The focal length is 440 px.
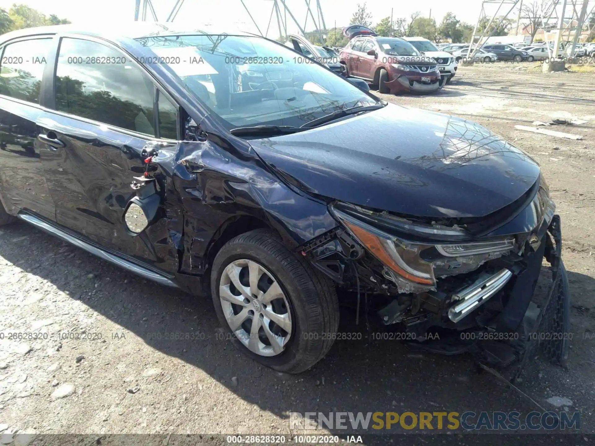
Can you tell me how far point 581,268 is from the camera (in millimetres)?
3357

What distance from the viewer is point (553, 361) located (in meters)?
2.45

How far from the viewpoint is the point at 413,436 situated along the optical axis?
2088 millimetres

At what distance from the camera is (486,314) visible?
2213mm

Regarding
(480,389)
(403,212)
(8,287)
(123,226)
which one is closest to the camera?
(403,212)

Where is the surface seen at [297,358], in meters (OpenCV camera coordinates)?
(0.00, 0.71, 2.31)

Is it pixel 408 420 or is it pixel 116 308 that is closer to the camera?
pixel 408 420

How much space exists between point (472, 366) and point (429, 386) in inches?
12.2

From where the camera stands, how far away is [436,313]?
201 cm

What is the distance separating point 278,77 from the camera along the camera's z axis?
10.3 feet

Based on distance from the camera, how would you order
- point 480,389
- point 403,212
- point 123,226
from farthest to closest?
1. point 123,226
2. point 480,389
3. point 403,212

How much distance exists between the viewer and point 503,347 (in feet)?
6.95

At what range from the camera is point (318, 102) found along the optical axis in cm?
304

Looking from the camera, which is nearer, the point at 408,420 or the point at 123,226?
the point at 408,420

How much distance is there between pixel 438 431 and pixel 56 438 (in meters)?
1.85

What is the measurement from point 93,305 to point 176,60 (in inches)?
70.1

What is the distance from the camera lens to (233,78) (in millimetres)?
2893

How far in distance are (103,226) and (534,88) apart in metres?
15.3

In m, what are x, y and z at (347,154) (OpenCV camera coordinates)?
(0.26, -0.35, 2.27)

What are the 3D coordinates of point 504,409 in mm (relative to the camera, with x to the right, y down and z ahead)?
(1037, 936, 2215)

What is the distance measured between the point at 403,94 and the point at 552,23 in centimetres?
2530

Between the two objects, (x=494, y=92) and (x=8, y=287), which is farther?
(x=494, y=92)

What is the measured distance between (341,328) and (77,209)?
6.66 ft
